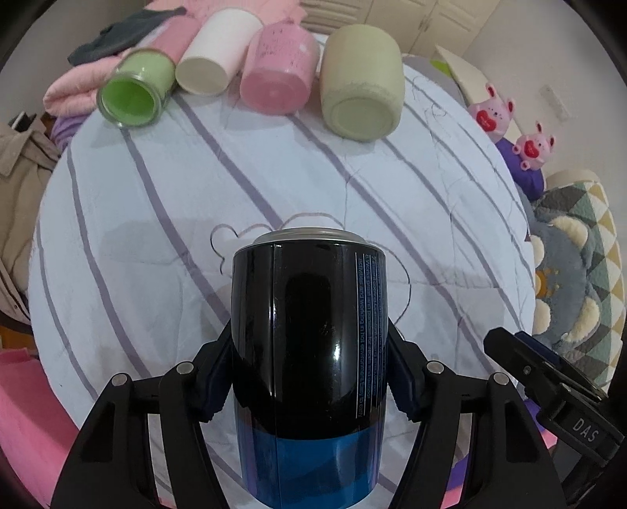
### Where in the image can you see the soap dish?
No soap dish in view, so I can't say.

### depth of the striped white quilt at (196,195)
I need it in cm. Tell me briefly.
The camera sees the striped white quilt at (196,195) at a depth of 14.9 cm.

